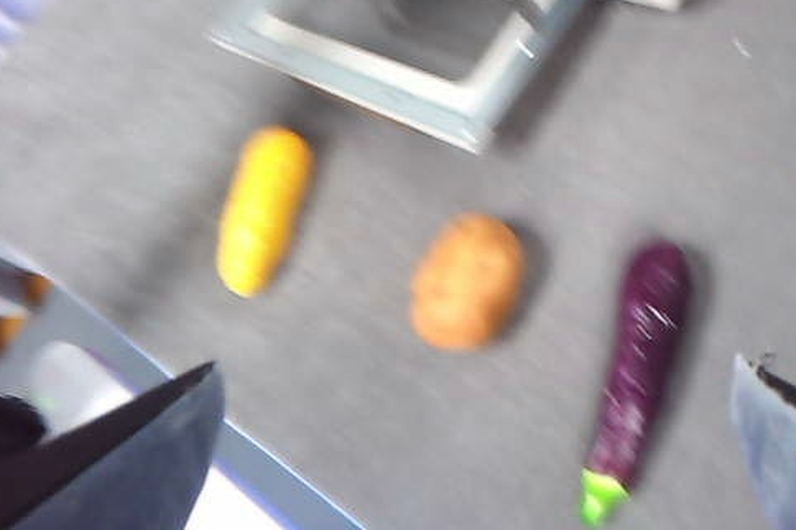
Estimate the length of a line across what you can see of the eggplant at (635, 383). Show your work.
Real size ~ 3.6 cm
Edges: (605, 377), (667, 391)
Size in pixels = sqrt((667 - 605)**2 + (391 - 377)**2) = 64 px
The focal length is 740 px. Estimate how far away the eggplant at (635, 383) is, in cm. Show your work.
Depth = focal length * real size / size in pixels = 740 * 3.6 / 64 = 41.6 cm
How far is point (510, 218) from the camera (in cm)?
52.4
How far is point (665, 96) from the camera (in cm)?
52.1
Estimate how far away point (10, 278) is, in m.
1.61
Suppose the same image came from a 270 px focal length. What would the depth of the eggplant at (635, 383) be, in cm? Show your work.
Depth = focal length * real size / size in pixels = 270 * 3.6 / 64 = 15.2 cm
